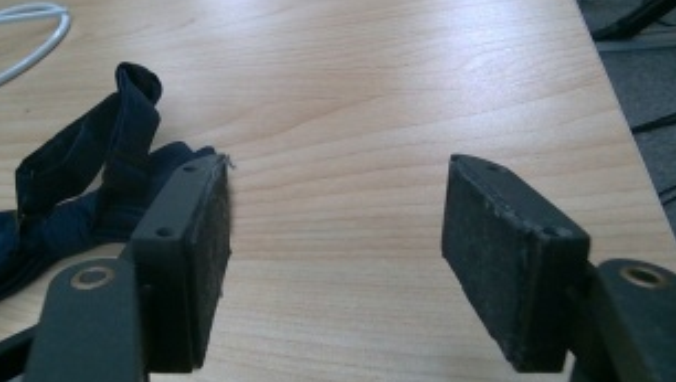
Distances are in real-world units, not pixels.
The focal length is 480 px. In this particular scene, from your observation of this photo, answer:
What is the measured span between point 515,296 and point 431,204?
90 millimetres

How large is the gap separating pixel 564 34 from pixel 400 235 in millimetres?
128

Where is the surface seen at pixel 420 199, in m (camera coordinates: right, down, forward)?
(0.028, 0.003, 0.168)

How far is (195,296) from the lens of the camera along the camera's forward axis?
73mm

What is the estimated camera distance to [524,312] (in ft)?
0.250

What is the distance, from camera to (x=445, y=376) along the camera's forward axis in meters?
0.129

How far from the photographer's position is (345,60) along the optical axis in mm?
234

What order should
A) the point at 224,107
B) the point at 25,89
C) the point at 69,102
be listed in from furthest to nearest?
the point at 25,89 > the point at 69,102 > the point at 224,107

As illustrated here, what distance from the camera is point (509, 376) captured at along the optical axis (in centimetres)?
12.6

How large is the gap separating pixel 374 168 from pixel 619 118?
0.289 ft

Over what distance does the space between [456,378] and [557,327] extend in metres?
0.058

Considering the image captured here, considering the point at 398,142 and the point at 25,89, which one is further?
the point at 25,89

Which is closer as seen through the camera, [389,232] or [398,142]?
[389,232]

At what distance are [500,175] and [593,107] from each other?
0.375 feet

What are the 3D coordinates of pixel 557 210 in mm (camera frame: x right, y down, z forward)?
(34, 3, 79)

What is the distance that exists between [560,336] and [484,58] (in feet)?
0.532

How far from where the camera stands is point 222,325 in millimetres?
148

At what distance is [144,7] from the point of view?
0.328m

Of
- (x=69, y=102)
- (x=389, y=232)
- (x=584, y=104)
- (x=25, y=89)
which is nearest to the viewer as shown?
(x=389, y=232)

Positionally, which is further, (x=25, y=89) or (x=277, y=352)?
(x=25, y=89)

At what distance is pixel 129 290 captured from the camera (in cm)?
6.4

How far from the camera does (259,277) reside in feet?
0.518

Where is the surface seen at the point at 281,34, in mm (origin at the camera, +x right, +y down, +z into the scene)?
(-32, -88, 264)
